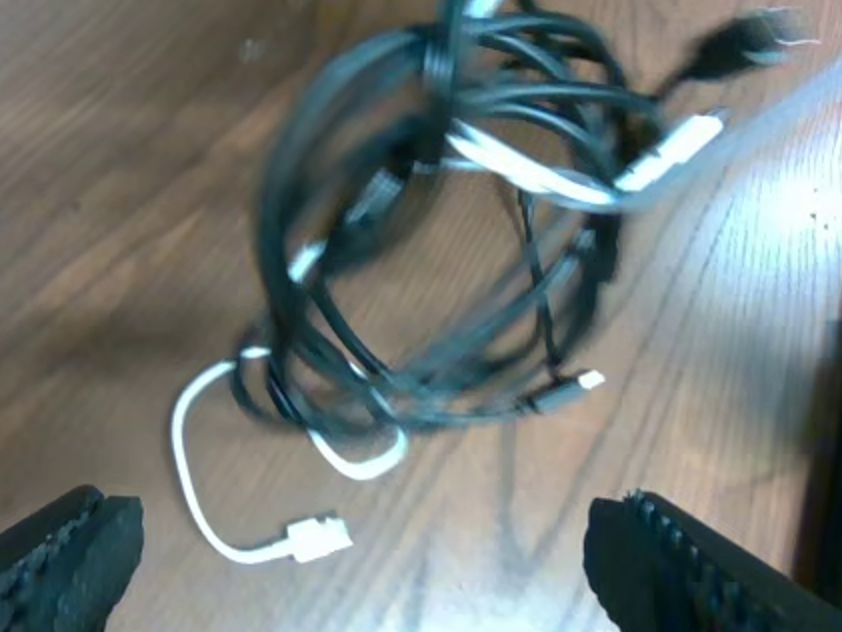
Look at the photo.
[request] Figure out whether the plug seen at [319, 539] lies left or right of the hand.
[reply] left
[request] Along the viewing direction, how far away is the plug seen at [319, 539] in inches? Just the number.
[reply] 11.4
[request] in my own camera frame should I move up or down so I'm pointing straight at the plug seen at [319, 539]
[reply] down
